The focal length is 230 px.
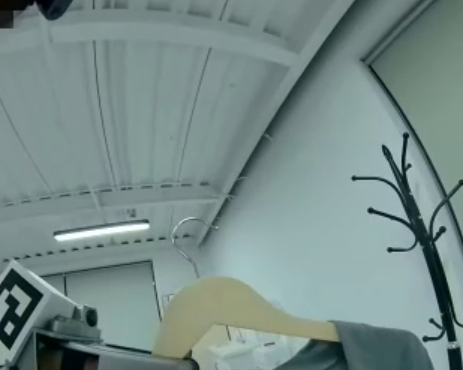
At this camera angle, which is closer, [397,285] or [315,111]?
[397,285]

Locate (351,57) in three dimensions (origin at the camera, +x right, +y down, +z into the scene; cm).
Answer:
(70.7, -83.5, 131.2)

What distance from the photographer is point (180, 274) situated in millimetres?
4035

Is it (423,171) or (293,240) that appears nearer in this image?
(423,171)

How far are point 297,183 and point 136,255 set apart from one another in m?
3.545

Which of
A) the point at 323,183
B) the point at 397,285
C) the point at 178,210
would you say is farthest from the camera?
the point at 178,210

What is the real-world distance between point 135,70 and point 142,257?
3.462m

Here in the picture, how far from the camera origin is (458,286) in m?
0.632

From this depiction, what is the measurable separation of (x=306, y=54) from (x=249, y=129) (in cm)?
84.1

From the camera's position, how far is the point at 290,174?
1855 millimetres

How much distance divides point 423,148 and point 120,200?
2.843 metres

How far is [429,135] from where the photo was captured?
0.982 meters

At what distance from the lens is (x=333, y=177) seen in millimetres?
1416

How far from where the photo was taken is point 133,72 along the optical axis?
1.568 m

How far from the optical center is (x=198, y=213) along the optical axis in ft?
12.171

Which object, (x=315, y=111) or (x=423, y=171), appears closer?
(x=423, y=171)

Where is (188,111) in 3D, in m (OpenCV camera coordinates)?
(-0.365, -0.629, 1.991)

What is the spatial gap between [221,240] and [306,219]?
79.25 inches

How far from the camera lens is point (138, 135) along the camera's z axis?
6.823ft

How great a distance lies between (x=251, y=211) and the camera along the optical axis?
2496 mm

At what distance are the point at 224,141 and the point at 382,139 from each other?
157.0cm

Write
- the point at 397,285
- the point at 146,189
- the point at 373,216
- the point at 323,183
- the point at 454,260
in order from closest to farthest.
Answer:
the point at 454,260
the point at 397,285
the point at 373,216
the point at 323,183
the point at 146,189

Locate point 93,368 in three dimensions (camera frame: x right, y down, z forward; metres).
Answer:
(-0.107, 0.124, 0.117)
